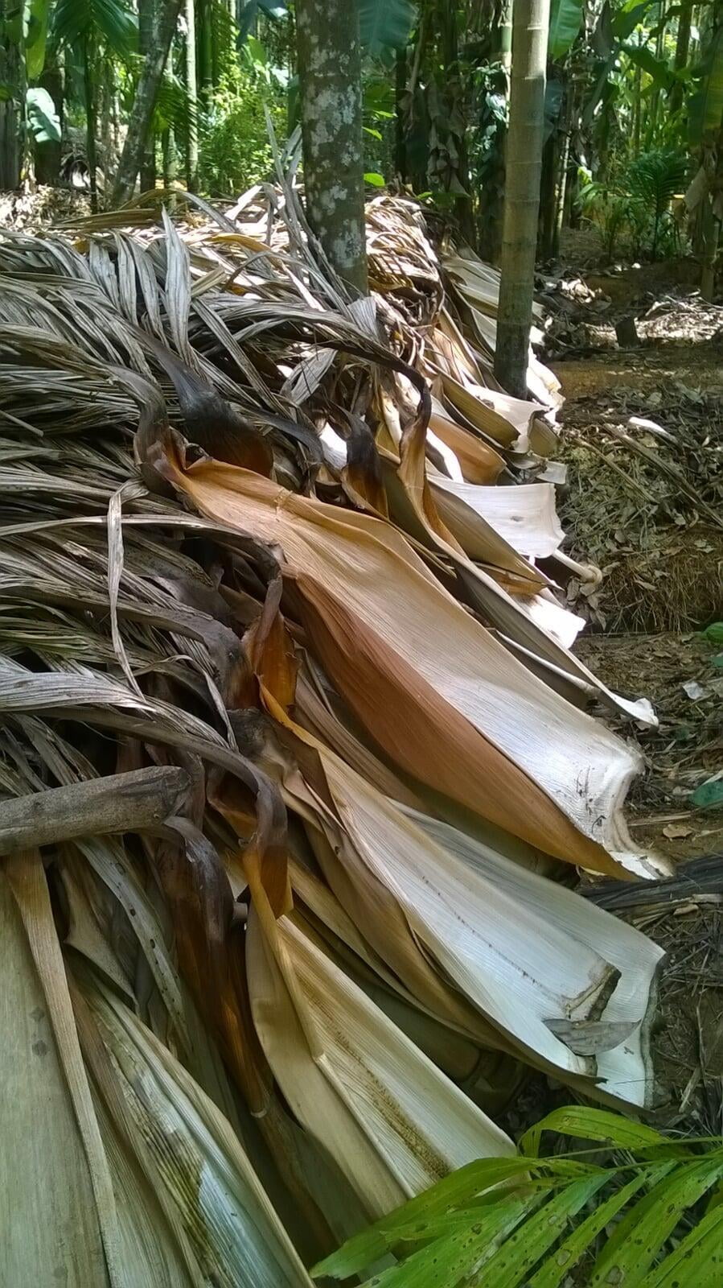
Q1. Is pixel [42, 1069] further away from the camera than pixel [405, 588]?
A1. No

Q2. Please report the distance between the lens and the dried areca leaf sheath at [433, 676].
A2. 1.42 metres

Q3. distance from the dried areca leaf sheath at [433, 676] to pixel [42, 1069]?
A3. 0.58 metres

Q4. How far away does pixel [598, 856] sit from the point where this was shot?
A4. 1.37 metres

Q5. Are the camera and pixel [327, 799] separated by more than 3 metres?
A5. No

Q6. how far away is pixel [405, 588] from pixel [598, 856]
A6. 0.37 metres

